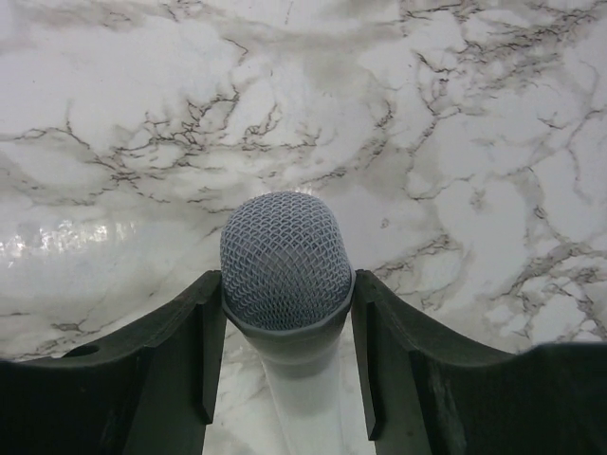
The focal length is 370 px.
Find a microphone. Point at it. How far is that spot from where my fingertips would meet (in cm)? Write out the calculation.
Where the fingertips would meet: at (290, 278), depth: about 14.9 cm
Microphone: at (287, 272), depth: about 11.8 cm
Ahead = object depth - fingertip depth = 11.8 - 14.9 = -3.1 cm
Right of the fingertips: about 0.0 cm
Down from the fingertips: about -0.6 cm
Distance = sqrt(ahead^2 + right^2 + down^2) = sqrt((-3.1)^2 + 0.0^2 + (-0.6)^2) = 3.2 cm
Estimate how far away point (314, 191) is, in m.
0.244
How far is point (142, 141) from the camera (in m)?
0.212
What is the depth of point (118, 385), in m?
0.061
